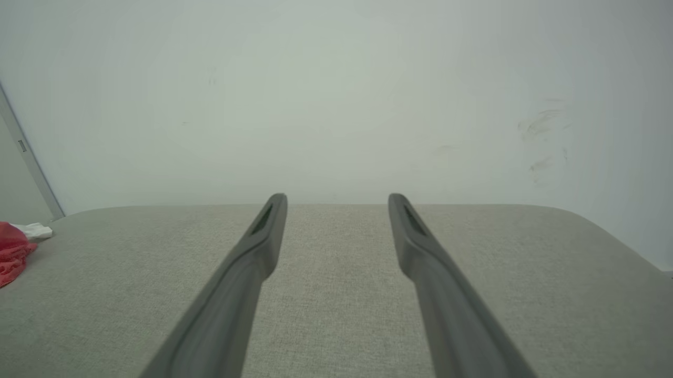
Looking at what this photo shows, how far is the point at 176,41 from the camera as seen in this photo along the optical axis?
59.0cm

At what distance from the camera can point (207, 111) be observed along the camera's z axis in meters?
0.643

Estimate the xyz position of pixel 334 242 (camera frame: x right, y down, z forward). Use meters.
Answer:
(0.000, 0.081, 0.372)

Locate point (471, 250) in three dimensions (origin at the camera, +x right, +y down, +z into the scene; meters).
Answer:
(0.183, 0.086, 0.339)

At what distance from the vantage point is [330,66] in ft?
1.845

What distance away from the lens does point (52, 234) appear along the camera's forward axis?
0.479 meters

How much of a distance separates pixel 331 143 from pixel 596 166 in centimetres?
60.9

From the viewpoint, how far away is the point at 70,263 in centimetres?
36.9

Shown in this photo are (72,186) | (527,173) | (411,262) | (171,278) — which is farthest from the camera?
(72,186)

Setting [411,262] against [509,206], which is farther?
[509,206]

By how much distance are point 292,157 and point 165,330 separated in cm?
46.3

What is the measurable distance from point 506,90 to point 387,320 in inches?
20.93

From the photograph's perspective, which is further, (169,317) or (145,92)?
(145,92)

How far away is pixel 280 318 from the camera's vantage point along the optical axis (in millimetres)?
259

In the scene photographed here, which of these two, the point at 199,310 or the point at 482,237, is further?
the point at 482,237

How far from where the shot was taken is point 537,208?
45.7 centimetres

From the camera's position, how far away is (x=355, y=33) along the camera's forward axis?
20.91 inches

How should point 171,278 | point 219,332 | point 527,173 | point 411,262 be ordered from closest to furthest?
point 219,332 → point 411,262 → point 171,278 → point 527,173

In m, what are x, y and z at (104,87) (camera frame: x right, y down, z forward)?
(-0.615, -0.263, 0.662)

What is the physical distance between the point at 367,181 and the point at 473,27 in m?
0.391

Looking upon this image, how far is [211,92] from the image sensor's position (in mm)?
623

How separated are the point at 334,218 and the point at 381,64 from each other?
345mm

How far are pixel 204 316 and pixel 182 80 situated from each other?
28.30 inches
